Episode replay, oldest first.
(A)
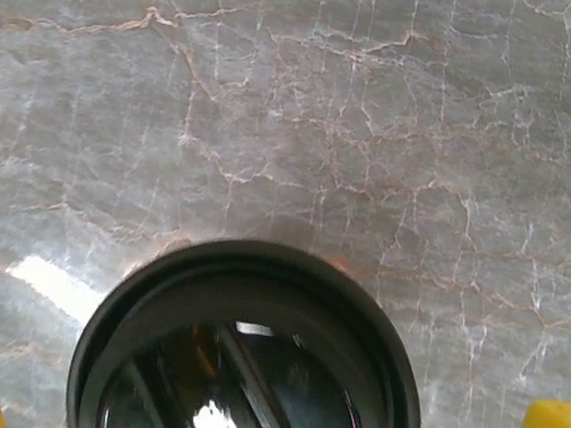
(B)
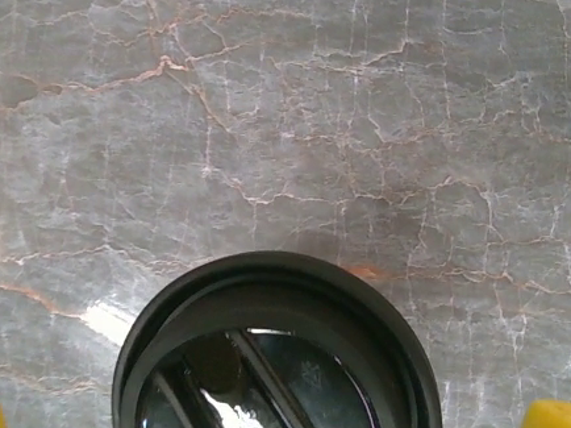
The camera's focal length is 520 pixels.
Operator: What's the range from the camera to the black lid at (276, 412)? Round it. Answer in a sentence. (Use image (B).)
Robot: Along the camera's viewing axis, the black lid at (276, 412) is 5 in out.
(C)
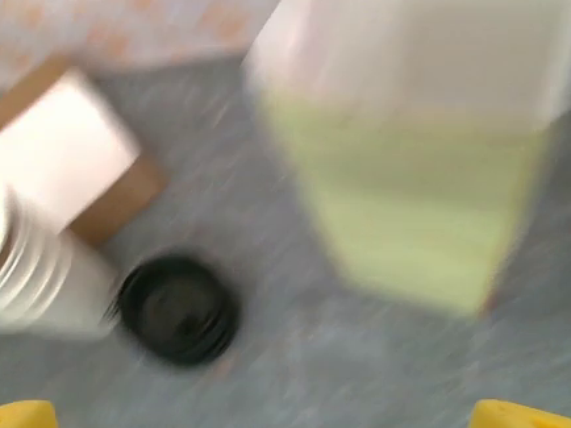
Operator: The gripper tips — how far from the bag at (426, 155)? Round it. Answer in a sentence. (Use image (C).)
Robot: Measured from the fingertips, the bag at (426, 155) is 5 in away.
